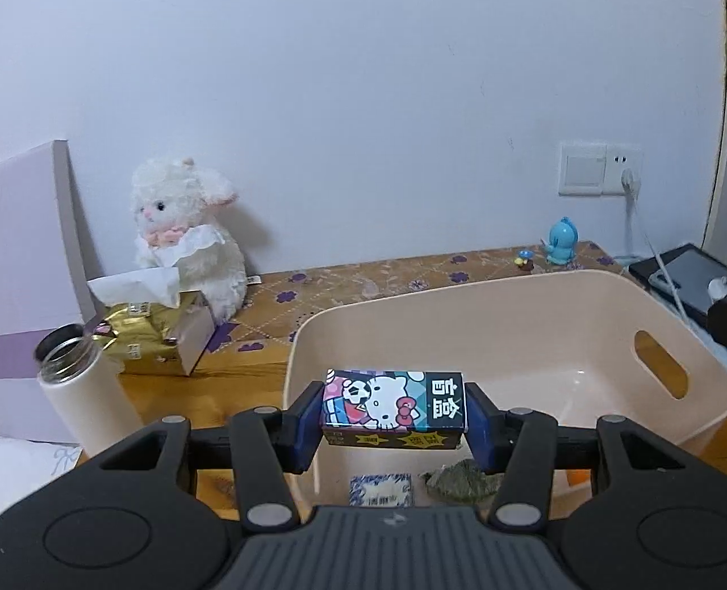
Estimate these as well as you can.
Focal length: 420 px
In the real scene, the surface at (569,29) and the surface at (260,194) are separated by 546 mm, point to point.
The surface at (342,188) lies at roughly 619 mm from the camera.
The camera sees the surface at (36,260) at a depth of 545 mm.
Along the camera's viewing axis, the surface at (264,10) is 477 mm out.
The camera's distance to the surface at (569,29) is greater than its distance to the surface at (65,363) by 238 mm.
The actual distance between the surface at (342,188) and the surface at (36,260) is close to 529 mm.
The 3D distance between the surface at (65,363) and the surface at (264,10) comes to 499 mm.
Measured from the camera, the surface at (260,194) is 614 mm away.
